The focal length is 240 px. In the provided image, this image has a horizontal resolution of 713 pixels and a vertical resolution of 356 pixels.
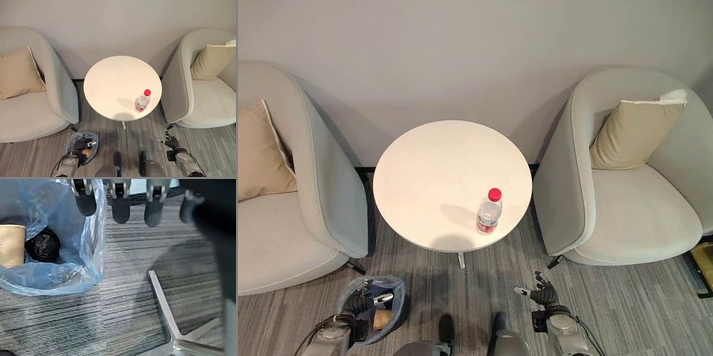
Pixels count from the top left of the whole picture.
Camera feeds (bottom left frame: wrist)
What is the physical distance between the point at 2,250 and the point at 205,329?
0.580m

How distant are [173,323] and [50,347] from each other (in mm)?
329

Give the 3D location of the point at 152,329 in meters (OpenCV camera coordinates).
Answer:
(0.105, 0.185, 0.711)

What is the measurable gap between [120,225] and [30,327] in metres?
0.344

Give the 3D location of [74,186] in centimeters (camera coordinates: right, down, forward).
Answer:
(-2.6, -5.0, 15.0)

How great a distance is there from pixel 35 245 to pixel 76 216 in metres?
0.126

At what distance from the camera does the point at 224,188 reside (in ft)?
0.197

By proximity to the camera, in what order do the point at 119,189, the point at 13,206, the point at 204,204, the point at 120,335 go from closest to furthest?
the point at 204,204, the point at 119,189, the point at 13,206, the point at 120,335

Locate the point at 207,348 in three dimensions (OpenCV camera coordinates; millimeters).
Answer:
(228, 207, 586)

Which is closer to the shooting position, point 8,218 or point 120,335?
point 8,218

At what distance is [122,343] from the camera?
676mm

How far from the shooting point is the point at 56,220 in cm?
55.6

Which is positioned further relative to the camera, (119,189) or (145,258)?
(145,258)

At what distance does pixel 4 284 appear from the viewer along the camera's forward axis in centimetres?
34.5

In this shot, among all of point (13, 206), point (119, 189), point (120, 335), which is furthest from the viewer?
point (120, 335)

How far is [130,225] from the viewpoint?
702mm

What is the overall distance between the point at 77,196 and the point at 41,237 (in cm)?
42.7

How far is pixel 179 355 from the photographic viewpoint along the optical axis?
2.313ft

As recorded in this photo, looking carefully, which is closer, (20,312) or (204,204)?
(204,204)

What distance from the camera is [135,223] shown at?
709 mm

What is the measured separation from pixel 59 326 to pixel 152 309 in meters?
0.262

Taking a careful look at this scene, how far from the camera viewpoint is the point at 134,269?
0.699 metres

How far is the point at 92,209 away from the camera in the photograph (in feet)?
0.603
